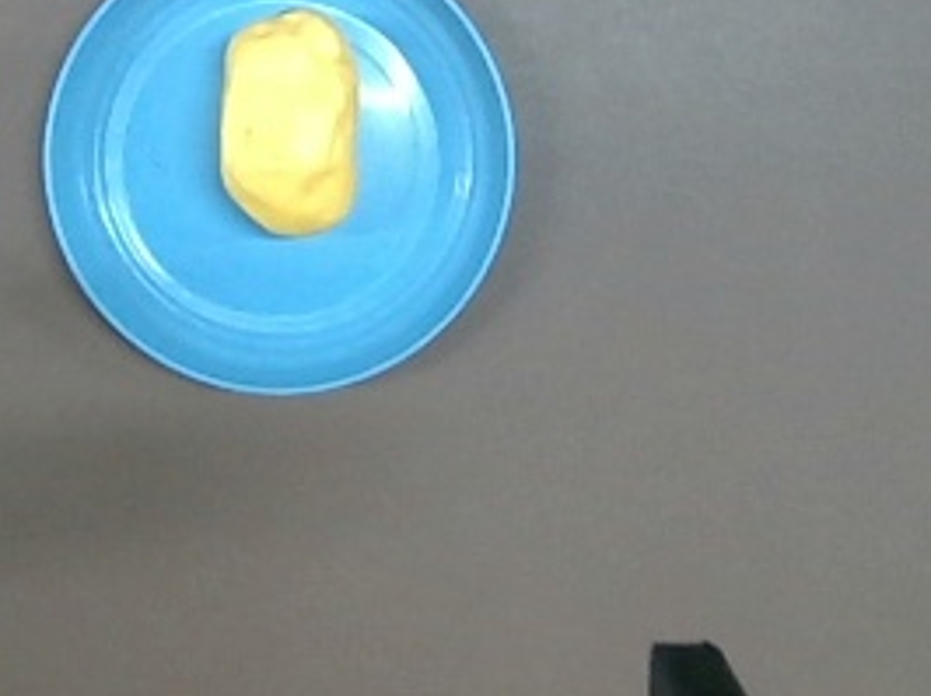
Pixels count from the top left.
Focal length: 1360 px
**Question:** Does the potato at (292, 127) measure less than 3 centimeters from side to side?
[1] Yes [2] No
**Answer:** [2] No

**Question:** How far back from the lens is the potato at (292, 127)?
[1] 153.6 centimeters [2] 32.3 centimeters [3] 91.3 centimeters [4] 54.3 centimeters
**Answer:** [4] 54.3 centimeters

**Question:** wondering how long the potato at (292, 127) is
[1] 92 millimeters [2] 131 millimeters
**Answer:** [1] 92 millimeters

